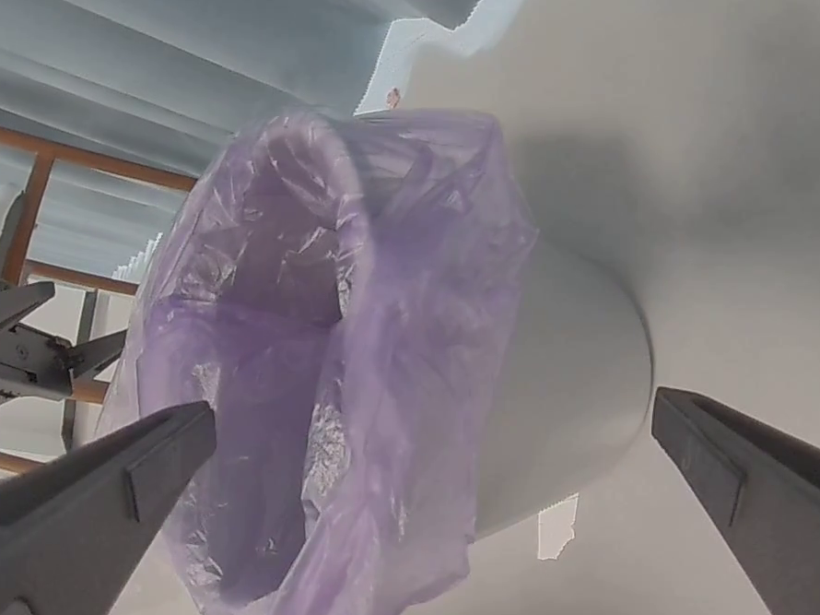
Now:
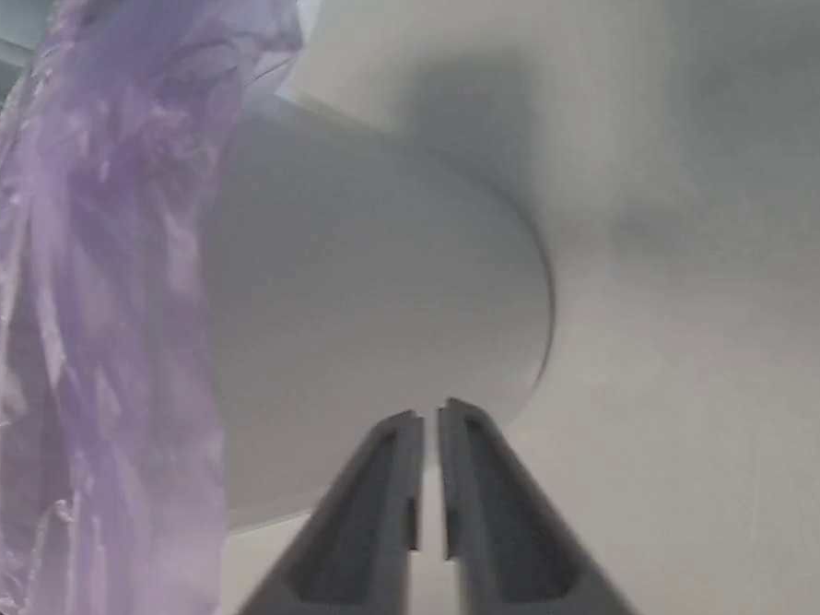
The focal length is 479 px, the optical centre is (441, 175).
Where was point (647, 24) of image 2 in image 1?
[735, 123]
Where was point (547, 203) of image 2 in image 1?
[646, 277]
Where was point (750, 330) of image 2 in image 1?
[814, 393]
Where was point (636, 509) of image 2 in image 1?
[714, 536]
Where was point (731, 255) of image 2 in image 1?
[801, 331]
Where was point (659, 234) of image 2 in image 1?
[742, 310]
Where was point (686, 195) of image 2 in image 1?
[767, 278]
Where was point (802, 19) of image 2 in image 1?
out of view
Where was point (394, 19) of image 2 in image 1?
[496, 93]
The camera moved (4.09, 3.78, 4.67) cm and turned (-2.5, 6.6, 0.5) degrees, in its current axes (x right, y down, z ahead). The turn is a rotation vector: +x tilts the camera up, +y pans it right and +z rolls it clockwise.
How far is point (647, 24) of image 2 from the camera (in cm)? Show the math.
Same point in image 1: (735, 123)
Lens distortion: too large to triangulate
Depth by eye ≈ 25.5 cm
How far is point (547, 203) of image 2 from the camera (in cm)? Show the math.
Same point in image 1: (646, 277)
Lens distortion: too large to triangulate
Depth by eye ≈ 27.6 cm
